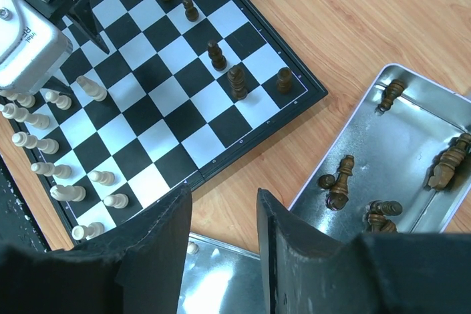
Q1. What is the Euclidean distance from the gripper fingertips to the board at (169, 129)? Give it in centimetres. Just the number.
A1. 18.5

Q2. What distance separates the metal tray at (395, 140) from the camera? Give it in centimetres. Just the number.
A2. 30.2

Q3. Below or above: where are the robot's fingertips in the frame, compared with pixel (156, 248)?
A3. above

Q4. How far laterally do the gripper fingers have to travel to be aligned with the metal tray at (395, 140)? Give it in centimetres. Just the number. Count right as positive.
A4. 17.6

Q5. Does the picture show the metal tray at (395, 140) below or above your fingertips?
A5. above

